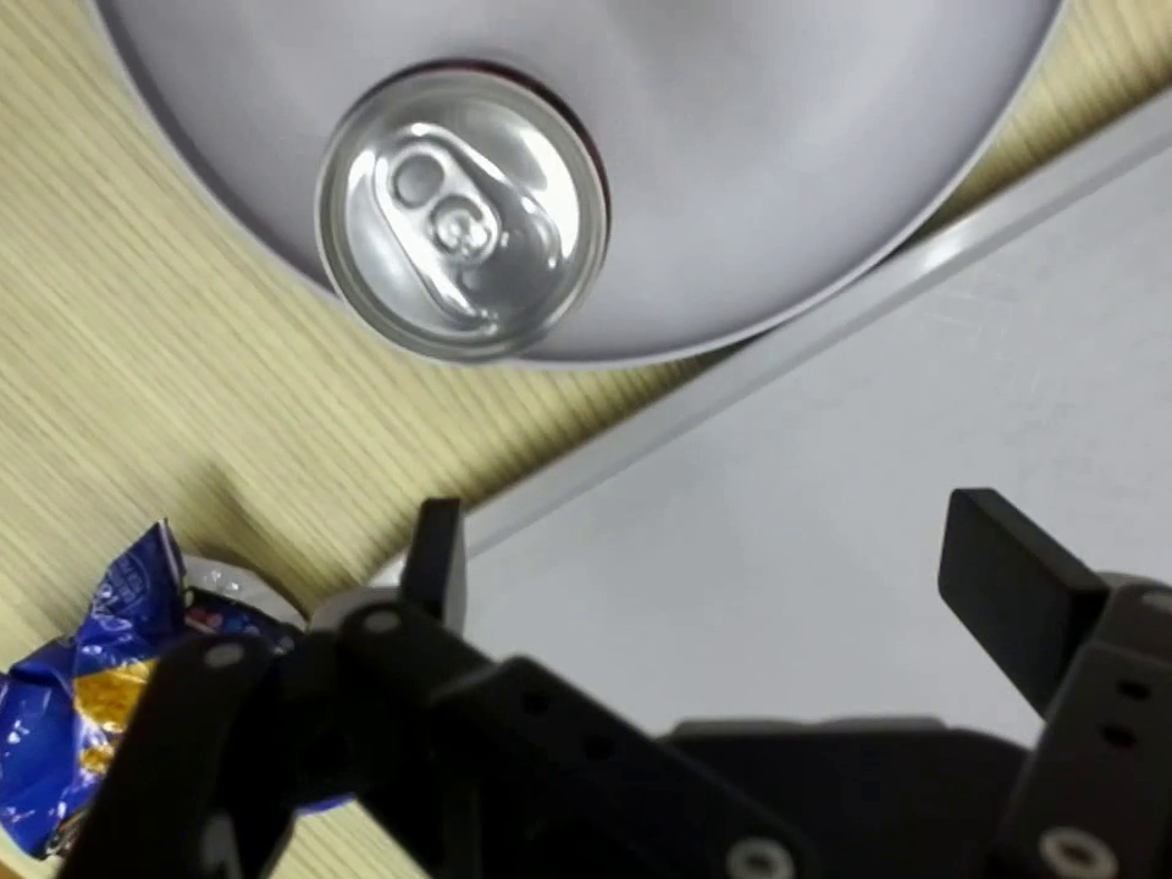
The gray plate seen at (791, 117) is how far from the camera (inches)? approximately 10.1 in
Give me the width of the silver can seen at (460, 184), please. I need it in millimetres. approximately 54 mm
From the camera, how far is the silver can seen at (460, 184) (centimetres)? approximately 16.3 cm
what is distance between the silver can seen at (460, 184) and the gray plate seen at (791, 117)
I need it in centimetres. approximately 13.5 cm
